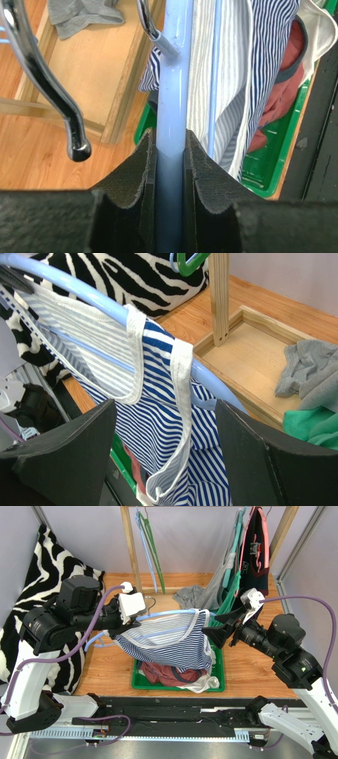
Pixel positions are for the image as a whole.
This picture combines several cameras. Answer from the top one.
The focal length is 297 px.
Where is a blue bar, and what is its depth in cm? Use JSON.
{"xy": [172, 103], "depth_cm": 11.7}
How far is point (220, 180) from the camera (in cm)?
8.3
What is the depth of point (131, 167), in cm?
9.4
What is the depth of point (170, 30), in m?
0.121
